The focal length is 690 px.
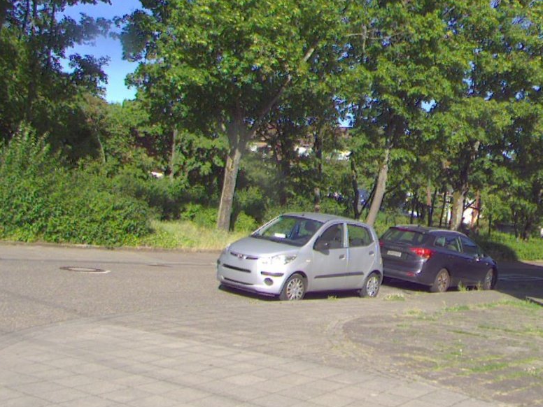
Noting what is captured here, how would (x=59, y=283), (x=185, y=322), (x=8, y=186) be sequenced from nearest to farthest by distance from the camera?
(x=185, y=322)
(x=59, y=283)
(x=8, y=186)

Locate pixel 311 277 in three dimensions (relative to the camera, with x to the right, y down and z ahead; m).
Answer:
(0.71, 1.26, 12.20)

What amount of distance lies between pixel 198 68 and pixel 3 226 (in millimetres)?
6338

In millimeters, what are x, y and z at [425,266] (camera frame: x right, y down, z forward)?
(3458, 1371, 15228)

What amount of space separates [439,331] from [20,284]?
6.29m

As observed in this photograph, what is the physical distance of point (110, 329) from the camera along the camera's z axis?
8252mm

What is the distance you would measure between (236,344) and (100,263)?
8.89m

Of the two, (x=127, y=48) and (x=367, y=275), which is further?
(x=127, y=48)

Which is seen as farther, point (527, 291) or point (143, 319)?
point (527, 291)

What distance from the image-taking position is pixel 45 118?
70.5ft

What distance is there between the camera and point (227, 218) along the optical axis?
2233cm

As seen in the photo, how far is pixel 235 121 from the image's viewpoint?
2242 centimetres

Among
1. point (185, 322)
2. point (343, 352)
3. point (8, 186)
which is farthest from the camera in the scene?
point (8, 186)

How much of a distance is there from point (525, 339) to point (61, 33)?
18.6 metres

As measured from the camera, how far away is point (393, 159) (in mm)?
27026

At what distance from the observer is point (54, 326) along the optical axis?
837 cm

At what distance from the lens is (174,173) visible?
50170 millimetres

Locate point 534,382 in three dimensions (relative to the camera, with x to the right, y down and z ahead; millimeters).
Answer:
(2444, 1607, 6070)

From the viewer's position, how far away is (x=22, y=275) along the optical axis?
12.2m

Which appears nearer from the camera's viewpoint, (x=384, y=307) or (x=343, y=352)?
(x=343, y=352)

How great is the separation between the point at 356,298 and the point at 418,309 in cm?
216

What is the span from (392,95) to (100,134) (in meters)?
23.5

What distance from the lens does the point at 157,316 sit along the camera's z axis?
9286 mm
